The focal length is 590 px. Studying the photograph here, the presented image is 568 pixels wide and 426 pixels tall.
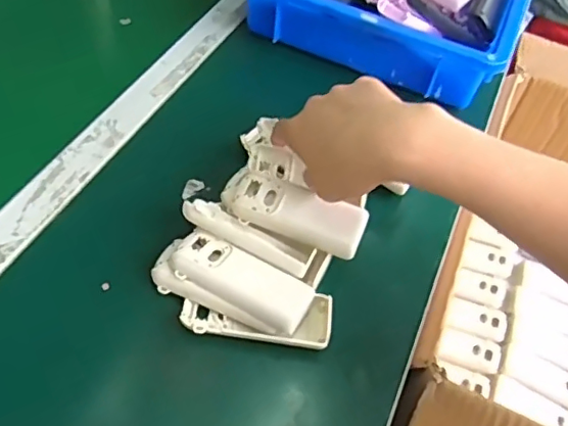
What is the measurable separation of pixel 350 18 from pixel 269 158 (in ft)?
0.56

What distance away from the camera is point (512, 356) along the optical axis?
2.289 feet

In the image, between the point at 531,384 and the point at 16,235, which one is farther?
the point at 531,384

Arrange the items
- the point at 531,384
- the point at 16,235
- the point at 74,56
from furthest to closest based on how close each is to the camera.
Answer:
the point at 74,56 > the point at 531,384 > the point at 16,235

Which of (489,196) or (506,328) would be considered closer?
(489,196)

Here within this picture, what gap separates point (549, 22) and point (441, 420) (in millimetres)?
1133

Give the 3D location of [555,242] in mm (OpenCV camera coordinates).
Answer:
(154, 16, 335)

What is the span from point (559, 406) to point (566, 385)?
0.093ft

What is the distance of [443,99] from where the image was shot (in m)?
0.60

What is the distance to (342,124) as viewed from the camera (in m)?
0.38

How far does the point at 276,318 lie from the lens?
413mm

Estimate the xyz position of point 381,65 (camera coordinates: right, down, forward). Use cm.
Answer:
(10.2, -15.5, 60.8)

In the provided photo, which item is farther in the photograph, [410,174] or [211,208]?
[211,208]

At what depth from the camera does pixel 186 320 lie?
1.380 ft

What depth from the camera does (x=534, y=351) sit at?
2.284 feet

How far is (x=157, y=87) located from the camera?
0.58m

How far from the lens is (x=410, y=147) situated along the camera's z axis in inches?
13.46

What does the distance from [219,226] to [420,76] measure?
11.18 inches

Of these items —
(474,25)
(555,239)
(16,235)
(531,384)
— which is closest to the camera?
(555,239)

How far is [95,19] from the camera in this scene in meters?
1.12

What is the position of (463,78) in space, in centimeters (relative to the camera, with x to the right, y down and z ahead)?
(17.5, -13.3, 56.8)

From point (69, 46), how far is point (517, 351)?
3.111 ft

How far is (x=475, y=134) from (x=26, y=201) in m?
0.35
